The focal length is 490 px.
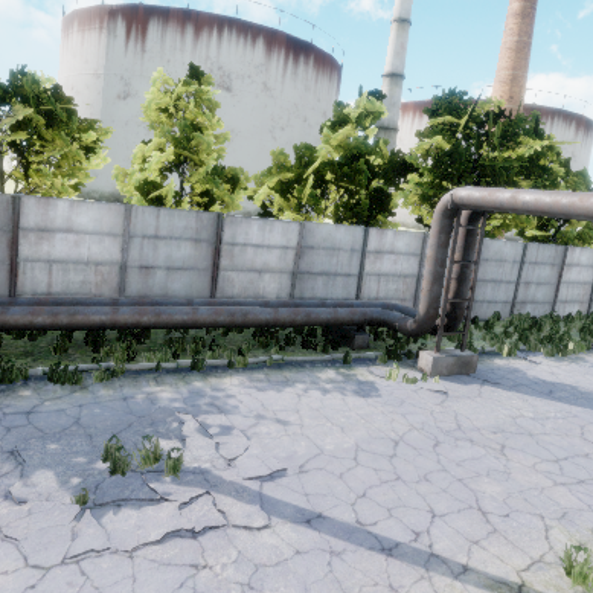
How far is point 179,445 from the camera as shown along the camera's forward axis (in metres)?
8.85

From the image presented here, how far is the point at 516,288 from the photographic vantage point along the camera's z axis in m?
22.7

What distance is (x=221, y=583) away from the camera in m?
6.07

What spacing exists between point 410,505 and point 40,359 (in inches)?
357

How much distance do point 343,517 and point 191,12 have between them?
80259mm

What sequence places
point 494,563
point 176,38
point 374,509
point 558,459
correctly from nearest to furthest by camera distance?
point 494,563
point 374,509
point 558,459
point 176,38

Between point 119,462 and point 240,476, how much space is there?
1.89 m

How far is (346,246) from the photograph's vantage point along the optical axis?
59.8 feet

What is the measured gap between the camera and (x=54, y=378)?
418 inches

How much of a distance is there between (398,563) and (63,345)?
9380 mm

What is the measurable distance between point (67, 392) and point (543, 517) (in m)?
9.12

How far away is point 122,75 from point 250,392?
77.0 metres

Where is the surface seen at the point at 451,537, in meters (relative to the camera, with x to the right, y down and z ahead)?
(2.25, 3.44, 7.39)

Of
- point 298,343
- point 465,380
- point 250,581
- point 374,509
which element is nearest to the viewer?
point 250,581

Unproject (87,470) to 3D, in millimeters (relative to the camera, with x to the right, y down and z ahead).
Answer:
(-3244, 2662, 7852)

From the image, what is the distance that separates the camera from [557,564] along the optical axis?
7.10 metres

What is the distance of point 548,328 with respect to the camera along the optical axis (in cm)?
2243

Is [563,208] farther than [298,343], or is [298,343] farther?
[298,343]

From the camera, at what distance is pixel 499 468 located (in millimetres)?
9488

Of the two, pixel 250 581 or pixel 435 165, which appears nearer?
pixel 250 581

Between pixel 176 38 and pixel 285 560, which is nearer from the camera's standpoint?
pixel 285 560

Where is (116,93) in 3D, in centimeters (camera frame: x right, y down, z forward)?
(-2848, -3224, 7455)

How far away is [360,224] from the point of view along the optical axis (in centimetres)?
1913
